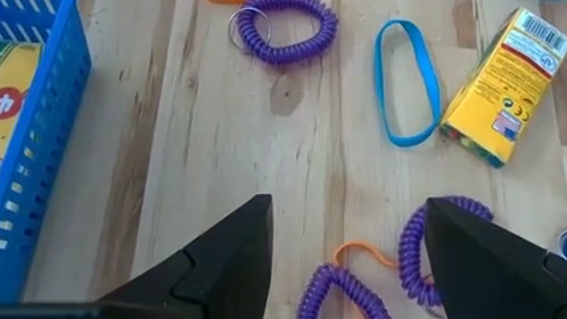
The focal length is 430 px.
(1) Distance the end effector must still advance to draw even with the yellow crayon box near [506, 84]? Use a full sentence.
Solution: The along-axis distance from the fingertips to the yellow crayon box near [506, 84] works out to 133 mm.
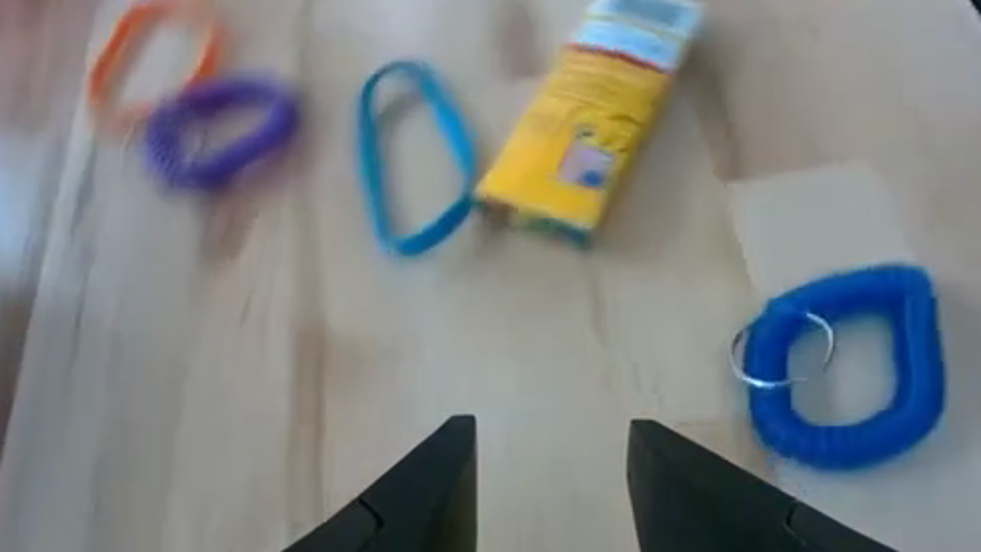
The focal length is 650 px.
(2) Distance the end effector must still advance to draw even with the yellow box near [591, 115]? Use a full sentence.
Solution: The along-axis distance from the fingertips to the yellow box near [591, 115] works out to 106 mm.
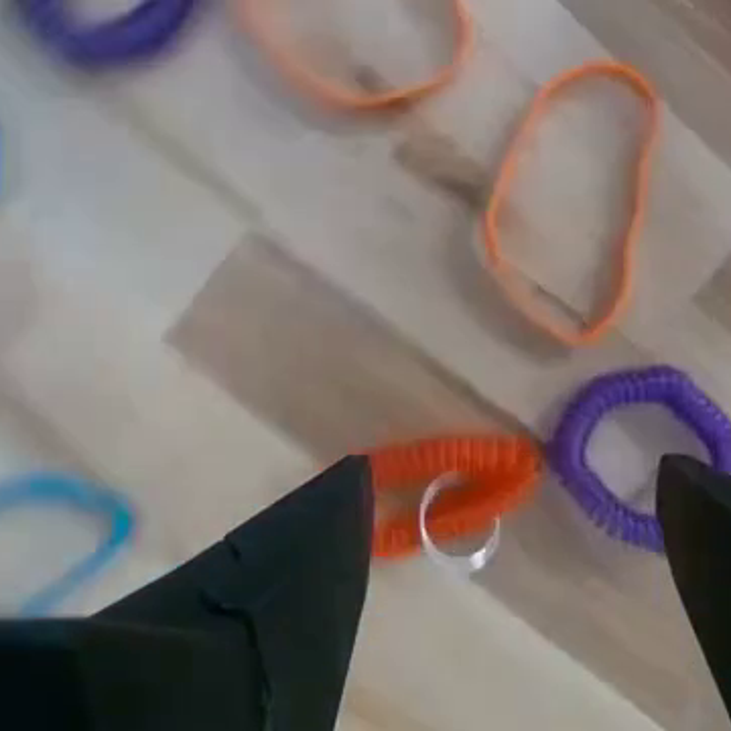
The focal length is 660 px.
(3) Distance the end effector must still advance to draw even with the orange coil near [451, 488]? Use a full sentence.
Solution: The along-axis distance from the fingertips to the orange coil near [451, 488] works out to 58 mm.
